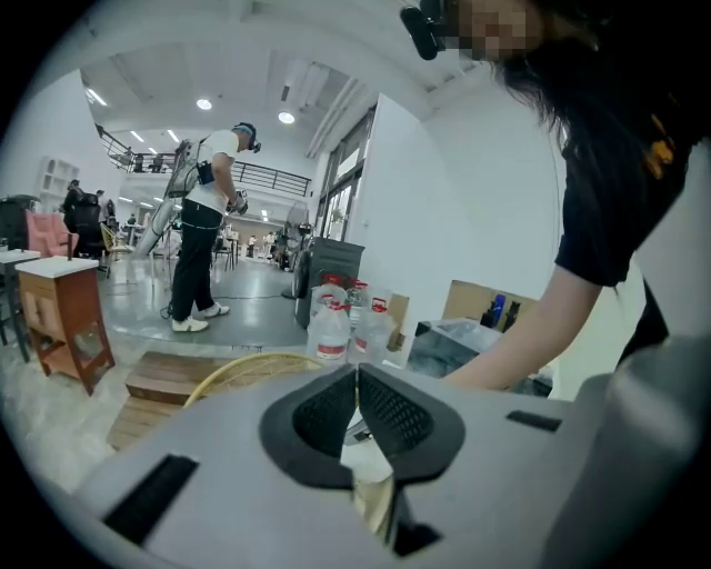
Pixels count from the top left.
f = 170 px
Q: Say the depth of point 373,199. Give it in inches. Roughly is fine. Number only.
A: 81
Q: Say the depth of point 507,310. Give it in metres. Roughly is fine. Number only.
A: 0.72
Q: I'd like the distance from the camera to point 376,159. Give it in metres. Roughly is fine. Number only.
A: 2.10
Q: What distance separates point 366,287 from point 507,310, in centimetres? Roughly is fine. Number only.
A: 107
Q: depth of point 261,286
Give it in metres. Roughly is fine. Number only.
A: 2.57
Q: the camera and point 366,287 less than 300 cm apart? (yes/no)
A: Yes
